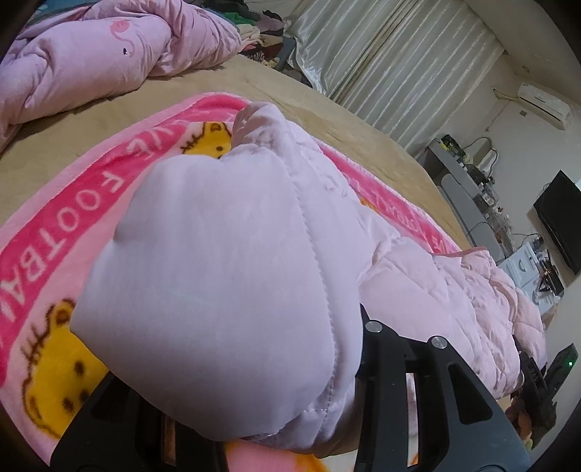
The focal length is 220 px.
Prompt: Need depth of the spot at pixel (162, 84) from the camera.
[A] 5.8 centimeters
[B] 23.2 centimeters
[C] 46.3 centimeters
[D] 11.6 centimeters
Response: C

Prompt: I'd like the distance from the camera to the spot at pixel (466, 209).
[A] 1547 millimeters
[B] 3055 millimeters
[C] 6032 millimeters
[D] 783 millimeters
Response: A

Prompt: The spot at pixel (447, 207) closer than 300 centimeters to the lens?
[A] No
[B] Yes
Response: B

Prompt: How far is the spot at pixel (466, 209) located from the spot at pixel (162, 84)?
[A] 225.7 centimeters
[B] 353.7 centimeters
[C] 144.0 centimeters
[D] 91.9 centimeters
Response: A

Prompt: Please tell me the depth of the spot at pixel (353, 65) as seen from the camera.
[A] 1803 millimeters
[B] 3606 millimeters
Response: A

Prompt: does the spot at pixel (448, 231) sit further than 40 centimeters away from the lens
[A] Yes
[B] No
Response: A

